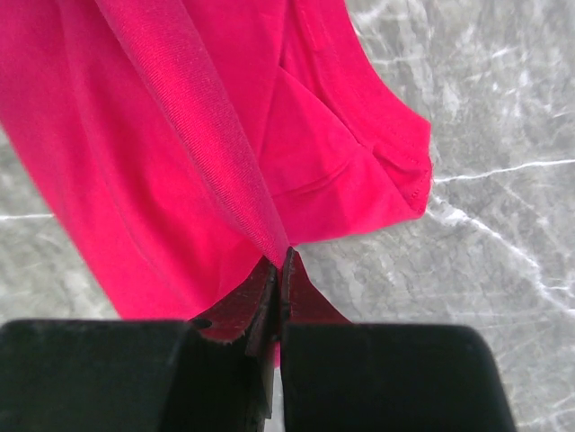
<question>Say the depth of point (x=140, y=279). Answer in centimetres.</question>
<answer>21.2 cm.</answer>
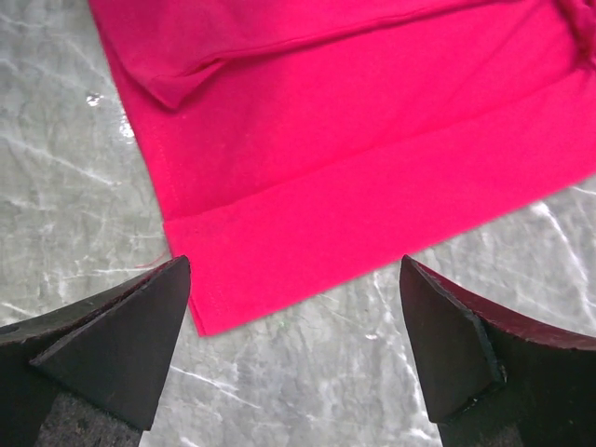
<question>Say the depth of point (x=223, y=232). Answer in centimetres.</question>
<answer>25.9 cm.</answer>
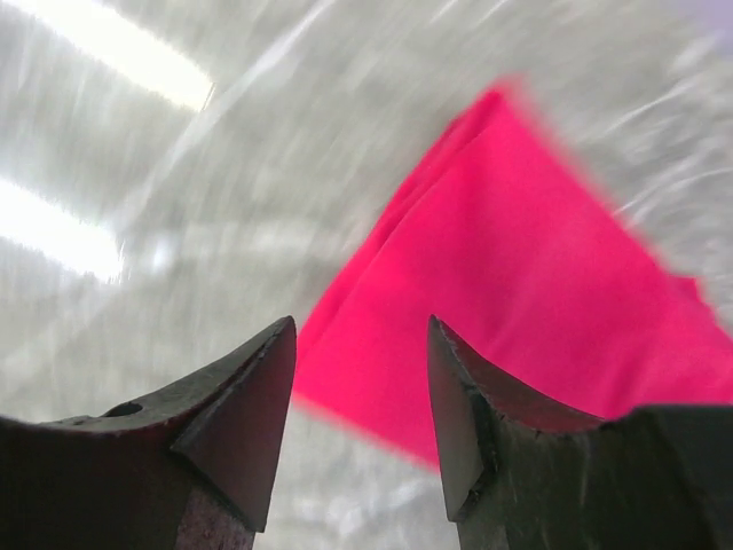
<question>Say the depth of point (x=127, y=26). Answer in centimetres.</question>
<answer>20.9 cm.</answer>
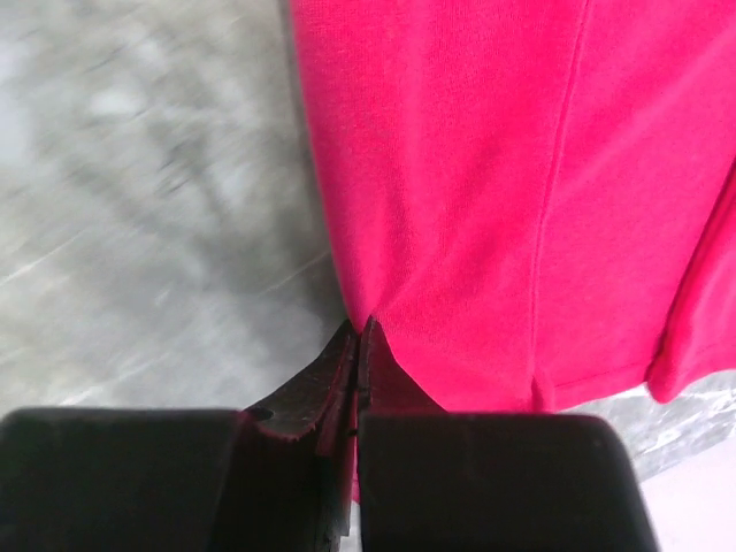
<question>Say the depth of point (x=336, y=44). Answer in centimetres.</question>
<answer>10.1 cm.</answer>
